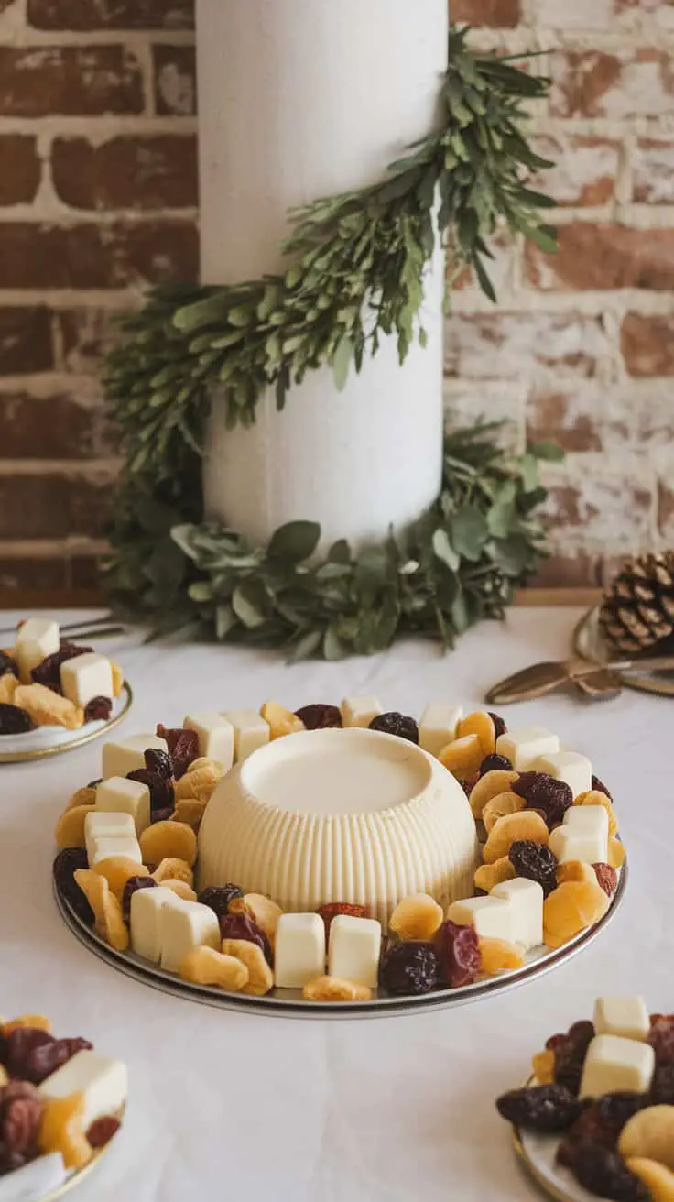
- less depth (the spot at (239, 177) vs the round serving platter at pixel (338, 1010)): The round serving platter at pixel (338, 1010)
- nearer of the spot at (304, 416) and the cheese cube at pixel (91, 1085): The cheese cube at pixel (91, 1085)
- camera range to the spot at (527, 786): 1.25 m
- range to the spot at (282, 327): 1.55 m
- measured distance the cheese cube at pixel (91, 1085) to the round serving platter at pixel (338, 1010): 0.15 m
